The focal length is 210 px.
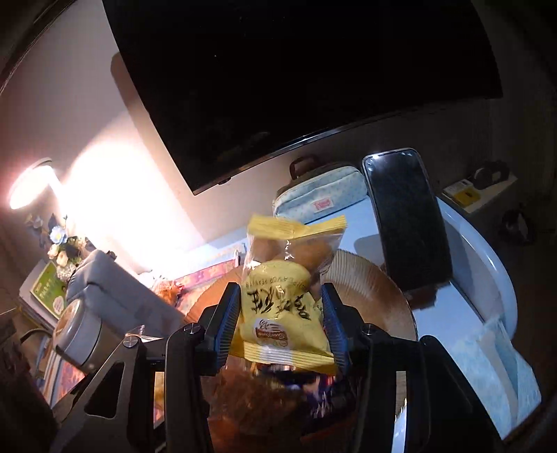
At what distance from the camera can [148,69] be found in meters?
0.228

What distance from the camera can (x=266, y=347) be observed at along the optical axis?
0.302 feet

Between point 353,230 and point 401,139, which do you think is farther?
point 401,139

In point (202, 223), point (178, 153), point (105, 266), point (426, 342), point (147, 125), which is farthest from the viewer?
point (202, 223)

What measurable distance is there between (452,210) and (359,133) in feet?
0.991

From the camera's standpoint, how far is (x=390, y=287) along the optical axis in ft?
0.598

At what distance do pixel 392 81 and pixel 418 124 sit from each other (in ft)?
0.642

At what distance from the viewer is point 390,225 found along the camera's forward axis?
200 mm

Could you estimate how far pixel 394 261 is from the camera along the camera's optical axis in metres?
0.192

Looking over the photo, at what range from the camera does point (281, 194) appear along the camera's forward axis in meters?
0.418

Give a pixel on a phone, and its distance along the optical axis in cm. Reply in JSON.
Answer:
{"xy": [407, 222], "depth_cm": 19.3}

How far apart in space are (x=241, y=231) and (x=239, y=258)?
0.118 meters

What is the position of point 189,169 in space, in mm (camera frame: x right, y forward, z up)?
(-151, 341, 110)

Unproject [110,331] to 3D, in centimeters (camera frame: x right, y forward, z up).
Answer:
(-16.4, 14.7, -9.7)

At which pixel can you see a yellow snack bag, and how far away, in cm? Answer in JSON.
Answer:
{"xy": [285, 302], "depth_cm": 9.1}

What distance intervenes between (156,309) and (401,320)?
0.270 metres

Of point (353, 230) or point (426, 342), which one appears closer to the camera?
point (426, 342)

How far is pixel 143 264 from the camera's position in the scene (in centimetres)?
56.7

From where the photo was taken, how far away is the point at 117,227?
48.8 cm

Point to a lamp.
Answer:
[28,187]
